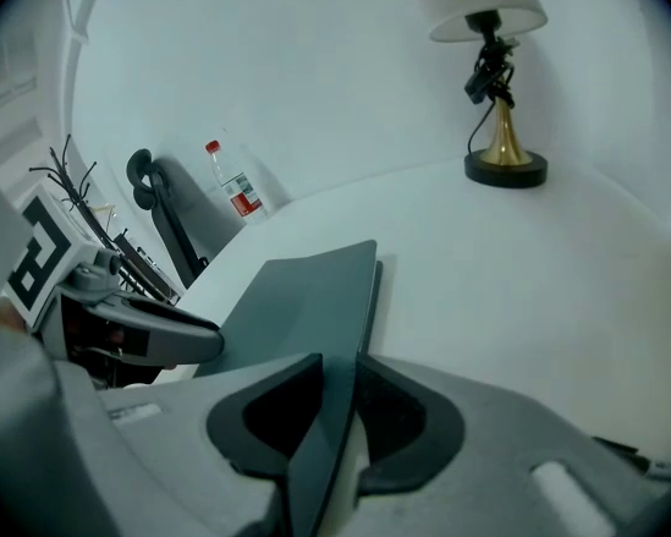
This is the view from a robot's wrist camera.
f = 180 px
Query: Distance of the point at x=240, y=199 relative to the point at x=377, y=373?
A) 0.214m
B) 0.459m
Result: B
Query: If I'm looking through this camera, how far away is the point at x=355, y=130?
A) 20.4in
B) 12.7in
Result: B
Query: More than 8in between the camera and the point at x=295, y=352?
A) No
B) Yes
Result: A
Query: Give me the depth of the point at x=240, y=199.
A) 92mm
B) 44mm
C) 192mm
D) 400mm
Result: D
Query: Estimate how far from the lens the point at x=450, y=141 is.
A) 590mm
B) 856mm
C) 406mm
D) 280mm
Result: D
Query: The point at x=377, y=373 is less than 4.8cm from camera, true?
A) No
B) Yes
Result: A
